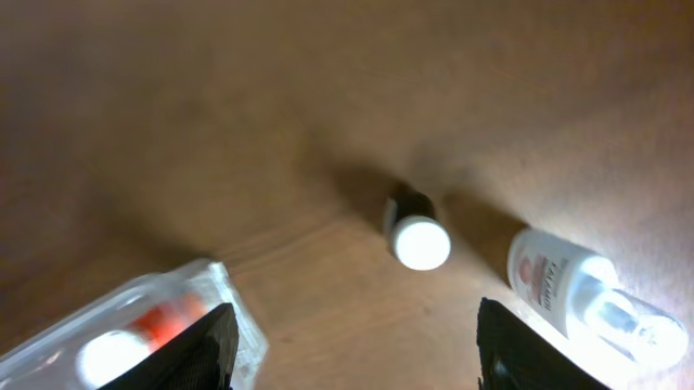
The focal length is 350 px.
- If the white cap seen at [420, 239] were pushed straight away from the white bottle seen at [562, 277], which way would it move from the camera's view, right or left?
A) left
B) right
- A
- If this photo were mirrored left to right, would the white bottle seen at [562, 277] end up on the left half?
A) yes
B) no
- A
